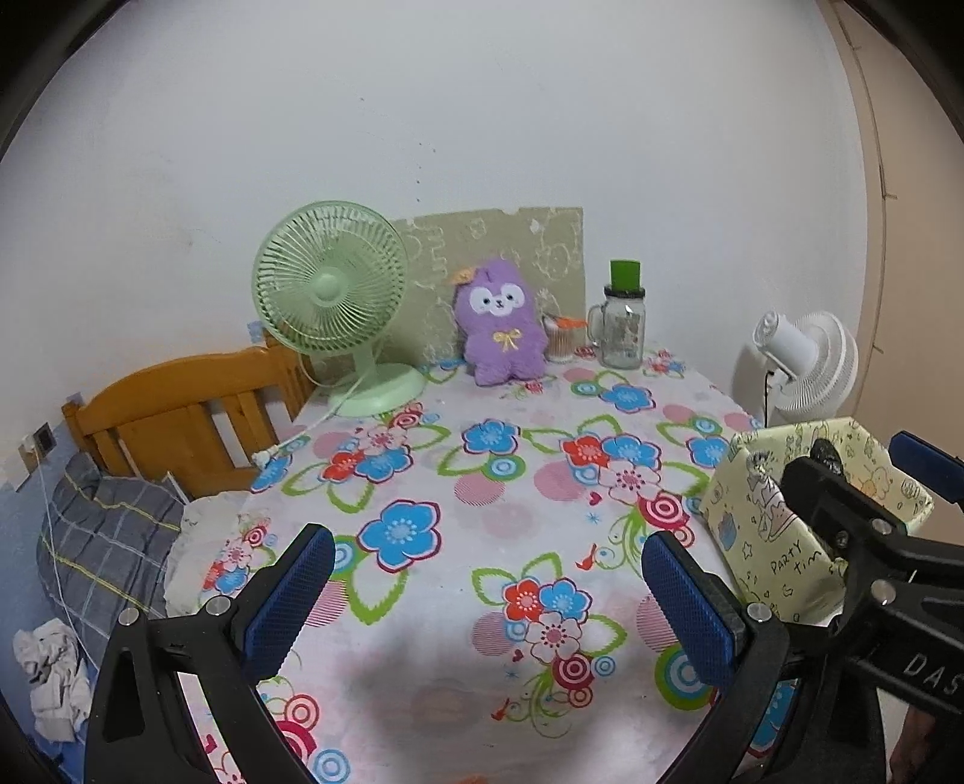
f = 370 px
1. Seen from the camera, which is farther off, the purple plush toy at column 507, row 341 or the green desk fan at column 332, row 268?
the purple plush toy
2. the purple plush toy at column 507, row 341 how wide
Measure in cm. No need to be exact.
12 centimeters
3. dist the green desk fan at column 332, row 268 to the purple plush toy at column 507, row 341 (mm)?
288 millimeters
